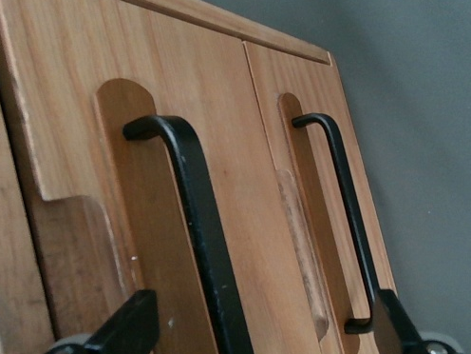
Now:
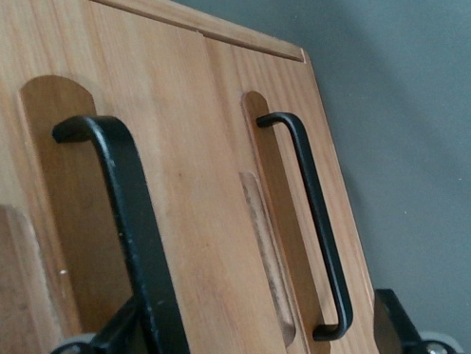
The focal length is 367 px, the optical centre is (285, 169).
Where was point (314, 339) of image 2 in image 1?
[345, 332]
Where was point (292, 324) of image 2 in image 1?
[324, 317]
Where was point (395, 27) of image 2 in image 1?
[421, 31]
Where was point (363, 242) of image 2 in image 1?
[385, 240]
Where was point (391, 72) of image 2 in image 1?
[417, 75]
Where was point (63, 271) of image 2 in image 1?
[133, 257]
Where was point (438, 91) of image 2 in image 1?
[463, 94]
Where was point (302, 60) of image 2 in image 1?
[329, 63]
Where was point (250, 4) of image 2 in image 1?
[276, 8]
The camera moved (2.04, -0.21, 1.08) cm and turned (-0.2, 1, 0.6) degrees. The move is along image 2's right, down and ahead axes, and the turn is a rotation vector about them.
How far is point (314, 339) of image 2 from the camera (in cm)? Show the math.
In image 1: (345, 332)
Lens distortion: small
Corrected for the turn = (345, 332) rotated by (0.2, -1, -0.6) degrees = (340, 329)
Shift in x = 340 - 314 = 26 px
Pixels from centre = 340 - 285 = 55 px
Depth = (focal length * move right - pixels from centre * move ahead) / shift = (367 * 2.04 - 55 * 1.08) / 26 = (748.68 - 59.4) / 26 = 689.28 / 26 = 26.5 cm
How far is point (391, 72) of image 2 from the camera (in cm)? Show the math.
In image 1: (417, 75)
Lens distortion: small
Corrected for the turn = (417, 75) rotated by (0.2, -1, -0.6) degrees = (409, 73)
Shift in x = 409 - 391 = 18 px
Pixels from centre = 409 - 285 = 124 px
Depth = (focal length * move right - pixels from centre * move ahead) / shift = (367 * 2.04 - 124 * 1.08) / 18 = (748.68 - 133.92) / 18 = 614.76 / 18 = 34.2 cm
